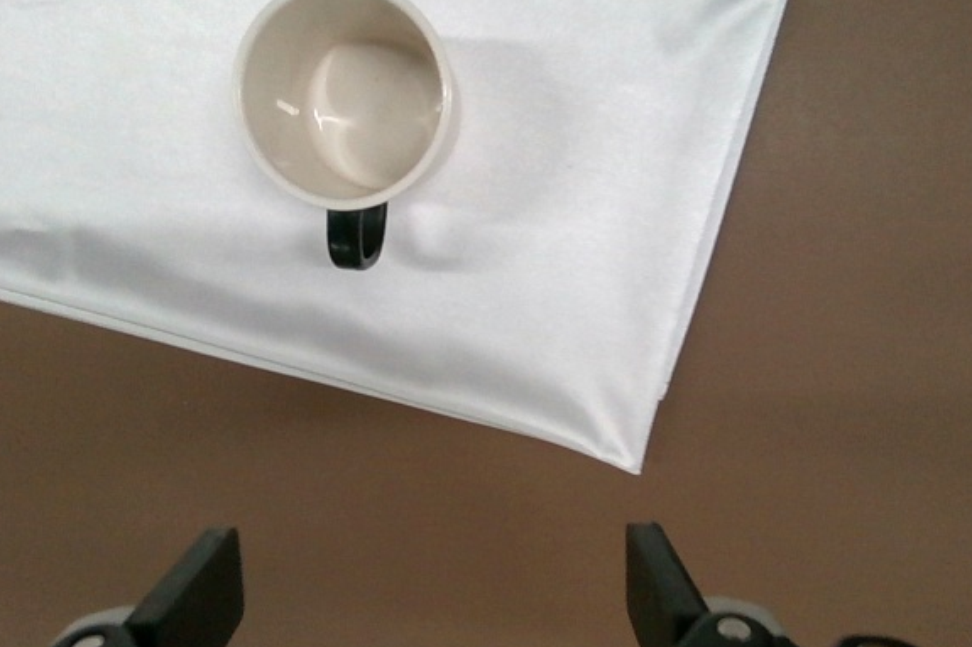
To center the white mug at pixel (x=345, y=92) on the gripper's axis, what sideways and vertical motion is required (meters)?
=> You'd move 0.060 meters to the left and 0.148 meters up.
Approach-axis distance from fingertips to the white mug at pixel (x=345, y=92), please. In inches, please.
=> It's 8.4 inches.
